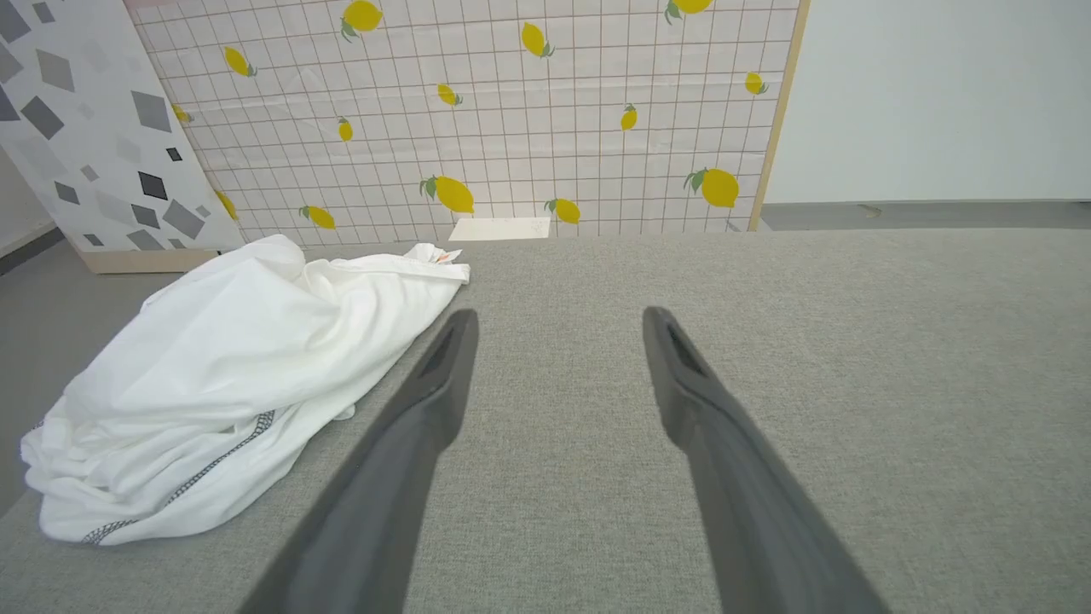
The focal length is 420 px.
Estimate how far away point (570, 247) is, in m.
0.434
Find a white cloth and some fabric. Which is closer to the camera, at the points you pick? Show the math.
White cloth: at (248, 356), depth ≈ 21.9 cm
Fabric: at (899, 348), depth ≈ 27.8 cm
Comparison: 21.9 < 27.8
Answer: white cloth
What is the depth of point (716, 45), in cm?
74.2
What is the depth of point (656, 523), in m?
0.200
